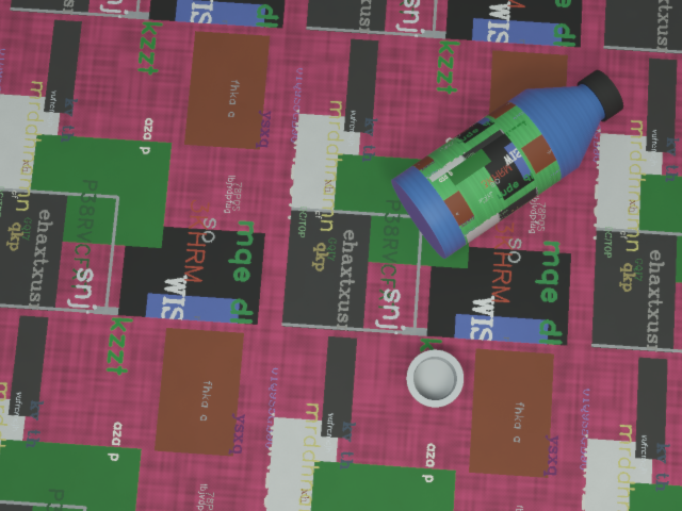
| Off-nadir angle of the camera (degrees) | 9 degrees |
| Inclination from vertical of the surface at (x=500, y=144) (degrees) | 78 degrees |
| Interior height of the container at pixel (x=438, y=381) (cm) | 2.2 cm |
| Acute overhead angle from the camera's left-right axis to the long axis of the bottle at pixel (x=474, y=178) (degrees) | 34 degrees |
